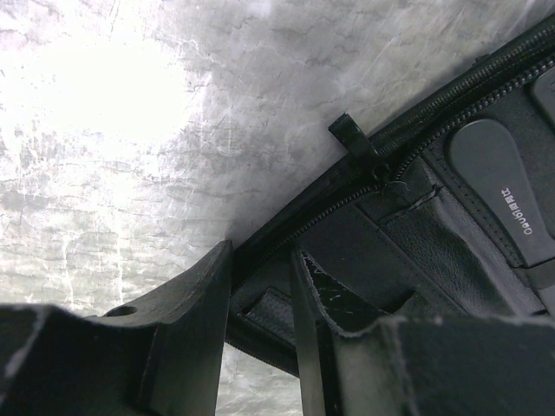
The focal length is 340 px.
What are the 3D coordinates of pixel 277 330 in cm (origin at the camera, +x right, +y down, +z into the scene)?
(0.0, 6.4, 17.9)

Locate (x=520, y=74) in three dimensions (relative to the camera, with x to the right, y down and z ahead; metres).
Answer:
(0.080, -0.044, 0.110)

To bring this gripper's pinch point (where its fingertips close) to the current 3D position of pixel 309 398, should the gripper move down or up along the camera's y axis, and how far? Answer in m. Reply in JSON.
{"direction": "down", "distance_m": 0.031}

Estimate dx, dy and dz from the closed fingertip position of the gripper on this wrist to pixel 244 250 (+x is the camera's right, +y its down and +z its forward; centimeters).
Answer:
(-0.9, 0.1, 0.3)

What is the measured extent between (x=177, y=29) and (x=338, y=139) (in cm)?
6.6

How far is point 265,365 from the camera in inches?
8.01

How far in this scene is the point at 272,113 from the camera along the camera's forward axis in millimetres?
122

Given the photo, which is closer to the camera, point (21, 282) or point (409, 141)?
point (409, 141)

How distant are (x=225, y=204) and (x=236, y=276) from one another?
0.037 meters

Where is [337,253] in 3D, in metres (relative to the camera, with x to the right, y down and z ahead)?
(0.028, 0.020, 0.156)

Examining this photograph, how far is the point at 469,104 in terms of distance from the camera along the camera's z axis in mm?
116

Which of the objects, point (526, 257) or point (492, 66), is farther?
point (526, 257)

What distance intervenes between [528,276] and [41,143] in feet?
0.720

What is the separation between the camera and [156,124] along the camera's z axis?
121 mm

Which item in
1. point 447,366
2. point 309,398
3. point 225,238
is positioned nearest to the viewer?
point 447,366

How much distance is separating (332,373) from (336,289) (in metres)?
0.037

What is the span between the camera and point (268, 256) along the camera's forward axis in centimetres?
15.0

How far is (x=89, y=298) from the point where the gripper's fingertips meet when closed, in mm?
89

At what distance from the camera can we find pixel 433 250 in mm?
156

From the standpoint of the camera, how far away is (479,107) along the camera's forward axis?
11.6 cm

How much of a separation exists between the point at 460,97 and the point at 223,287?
10.8 cm

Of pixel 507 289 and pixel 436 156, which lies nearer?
pixel 436 156

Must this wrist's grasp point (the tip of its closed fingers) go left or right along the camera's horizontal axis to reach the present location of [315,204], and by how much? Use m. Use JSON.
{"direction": "right", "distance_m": 0.022}

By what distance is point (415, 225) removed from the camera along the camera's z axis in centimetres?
14.8

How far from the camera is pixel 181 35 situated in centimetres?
10.6

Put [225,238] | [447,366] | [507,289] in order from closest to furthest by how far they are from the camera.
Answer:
[447,366] → [225,238] → [507,289]

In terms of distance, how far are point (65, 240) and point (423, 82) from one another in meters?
0.156
